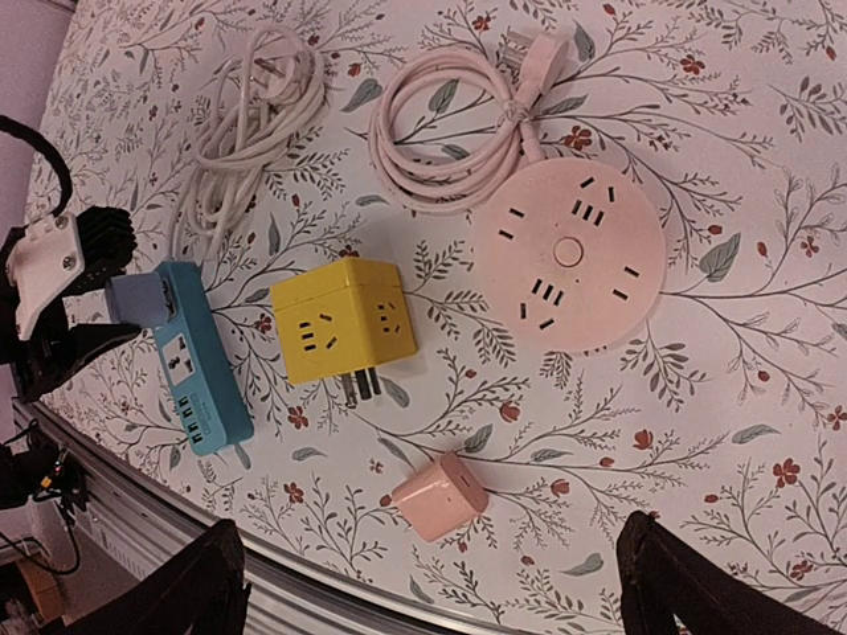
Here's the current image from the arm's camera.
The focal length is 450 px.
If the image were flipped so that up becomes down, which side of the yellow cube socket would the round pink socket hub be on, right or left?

right

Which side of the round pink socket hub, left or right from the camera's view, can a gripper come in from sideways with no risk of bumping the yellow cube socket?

right

